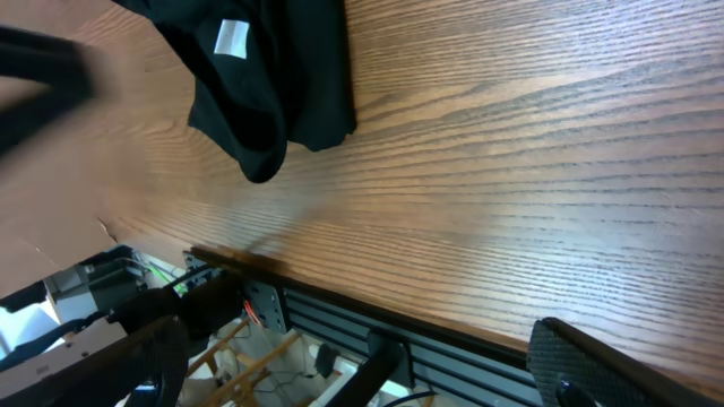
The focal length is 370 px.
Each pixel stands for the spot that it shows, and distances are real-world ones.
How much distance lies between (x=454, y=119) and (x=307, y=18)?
5.57 inches

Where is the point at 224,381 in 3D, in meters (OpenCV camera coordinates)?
(-0.794, 1.064, 2.155)

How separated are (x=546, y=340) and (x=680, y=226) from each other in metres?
0.173

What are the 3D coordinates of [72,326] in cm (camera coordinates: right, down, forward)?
(-28.1, 12.2, 35.7)

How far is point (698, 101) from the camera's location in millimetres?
179

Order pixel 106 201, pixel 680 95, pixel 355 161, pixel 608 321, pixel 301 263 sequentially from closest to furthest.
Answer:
pixel 680 95 < pixel 608 321 < pixel 355 161 < pixel 301 263 < pixel 106 201

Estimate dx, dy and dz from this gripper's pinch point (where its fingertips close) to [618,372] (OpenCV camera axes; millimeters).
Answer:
(46, -4, -30)

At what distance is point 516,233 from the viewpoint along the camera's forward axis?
25.8 cm

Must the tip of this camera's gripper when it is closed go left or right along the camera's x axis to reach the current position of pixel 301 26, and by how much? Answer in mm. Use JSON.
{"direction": "left", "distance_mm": 46}

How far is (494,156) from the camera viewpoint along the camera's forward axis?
0.250 meters

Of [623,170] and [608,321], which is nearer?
[623,170]

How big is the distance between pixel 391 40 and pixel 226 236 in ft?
1.225

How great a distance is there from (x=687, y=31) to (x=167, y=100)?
536mm

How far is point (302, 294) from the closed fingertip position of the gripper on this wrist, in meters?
0.339

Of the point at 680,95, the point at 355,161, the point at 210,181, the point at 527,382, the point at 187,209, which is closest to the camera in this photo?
the point at 680,95

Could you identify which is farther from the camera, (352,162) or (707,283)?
(352,162)

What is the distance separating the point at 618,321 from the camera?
0.235m

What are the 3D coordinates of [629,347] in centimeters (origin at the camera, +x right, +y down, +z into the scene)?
(17.6, 9.5, 23.6)

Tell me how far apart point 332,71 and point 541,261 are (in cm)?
21.2

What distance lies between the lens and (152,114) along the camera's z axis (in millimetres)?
547

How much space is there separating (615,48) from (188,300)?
18.44 inches

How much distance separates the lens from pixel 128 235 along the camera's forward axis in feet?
2.663

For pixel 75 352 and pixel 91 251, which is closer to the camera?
pixel 75 352

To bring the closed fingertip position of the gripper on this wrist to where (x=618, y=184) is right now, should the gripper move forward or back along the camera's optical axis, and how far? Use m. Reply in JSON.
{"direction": "forward", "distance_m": 0.116}

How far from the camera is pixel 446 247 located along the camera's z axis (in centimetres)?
29.9

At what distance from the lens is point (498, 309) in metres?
0.288

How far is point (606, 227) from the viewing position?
0.728 feet
